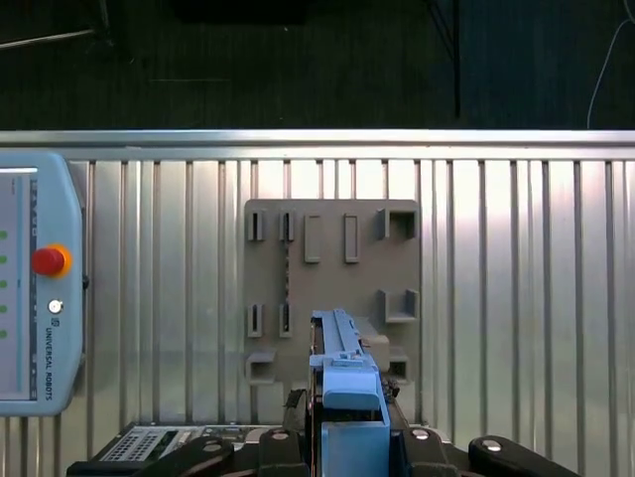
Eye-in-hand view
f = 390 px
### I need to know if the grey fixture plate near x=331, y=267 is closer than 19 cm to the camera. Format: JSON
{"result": false}

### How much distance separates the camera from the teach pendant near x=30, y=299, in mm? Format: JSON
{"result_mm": 434}

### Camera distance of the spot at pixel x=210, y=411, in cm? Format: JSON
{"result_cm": 47}

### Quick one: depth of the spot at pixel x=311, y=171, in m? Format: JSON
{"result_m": 0.48}

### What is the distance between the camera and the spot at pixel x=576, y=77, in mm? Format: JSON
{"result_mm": 1314}

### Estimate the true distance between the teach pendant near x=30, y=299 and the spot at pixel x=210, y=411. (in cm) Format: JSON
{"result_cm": 24}

